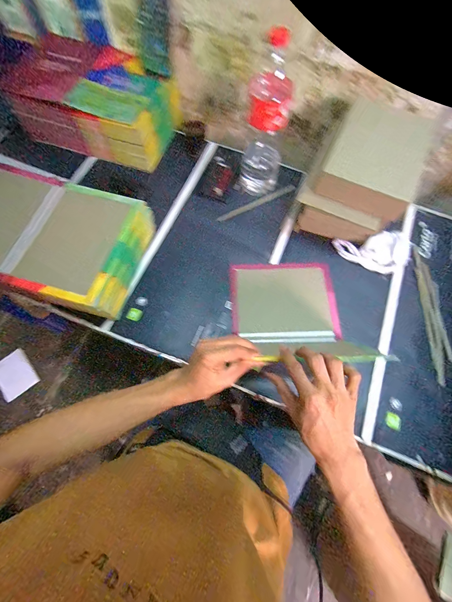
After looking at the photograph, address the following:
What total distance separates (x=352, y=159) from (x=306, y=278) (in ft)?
1.053

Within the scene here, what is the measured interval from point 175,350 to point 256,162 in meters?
0.498

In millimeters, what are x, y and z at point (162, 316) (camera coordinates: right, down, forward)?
(-140, 34, 578)

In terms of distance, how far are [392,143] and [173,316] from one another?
1.798 feet

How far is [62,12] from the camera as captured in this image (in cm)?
72.3

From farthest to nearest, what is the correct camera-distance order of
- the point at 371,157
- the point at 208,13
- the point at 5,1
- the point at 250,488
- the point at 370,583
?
1. the point at 5,1
2. the point at 208,13
3. the point at 371,157
4. the point at 250,488
5. the point at 370,583

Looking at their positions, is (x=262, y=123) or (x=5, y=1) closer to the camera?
(x=262, y=123)

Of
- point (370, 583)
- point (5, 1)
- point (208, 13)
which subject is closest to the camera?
point (370, 583)

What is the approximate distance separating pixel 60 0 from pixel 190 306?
0.913m

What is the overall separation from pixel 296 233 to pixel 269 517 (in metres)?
0.583

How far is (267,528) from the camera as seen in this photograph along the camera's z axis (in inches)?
16.32

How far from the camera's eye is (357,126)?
49.8 cm

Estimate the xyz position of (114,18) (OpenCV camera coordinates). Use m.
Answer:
(-0.278, -0.707, 0.650)

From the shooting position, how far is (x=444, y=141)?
2.093 feet

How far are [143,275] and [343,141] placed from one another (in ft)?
1.639

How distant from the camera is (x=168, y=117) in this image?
71.2cm

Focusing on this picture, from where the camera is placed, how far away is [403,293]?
2.057 ft

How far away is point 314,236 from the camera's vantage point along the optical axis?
2.126 feet

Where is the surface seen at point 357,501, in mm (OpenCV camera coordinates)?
(151, 232, 300)

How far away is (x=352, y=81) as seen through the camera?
23.58 inches

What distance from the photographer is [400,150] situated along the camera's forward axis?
1.593ft

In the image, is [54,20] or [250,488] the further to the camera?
[54,20]

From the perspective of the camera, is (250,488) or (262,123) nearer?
(250,488)
